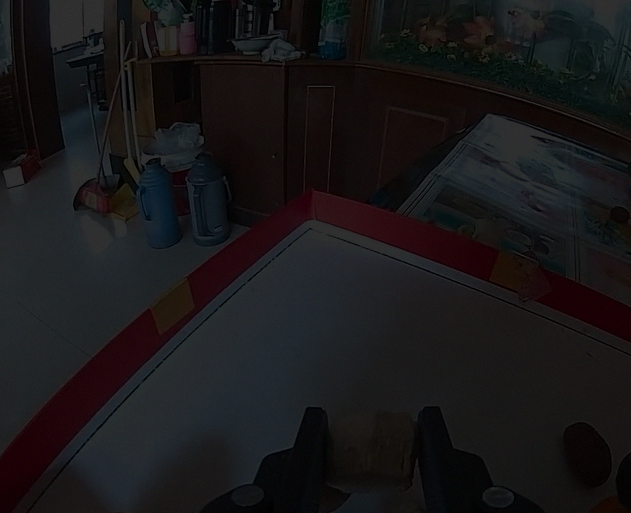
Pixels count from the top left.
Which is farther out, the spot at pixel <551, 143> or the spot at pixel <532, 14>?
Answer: the spot at pixel <532, 14>
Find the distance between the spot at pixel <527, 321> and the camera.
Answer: approx. 20.9 centimeters
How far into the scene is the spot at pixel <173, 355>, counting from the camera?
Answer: approx. 18.1 centimeters
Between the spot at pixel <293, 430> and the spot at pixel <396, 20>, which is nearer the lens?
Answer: the spot at pixel <293, 430>
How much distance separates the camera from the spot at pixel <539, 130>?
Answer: approx. 63.4 centimeters
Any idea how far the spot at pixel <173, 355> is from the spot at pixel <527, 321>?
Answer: approx. 19.1 centimeters
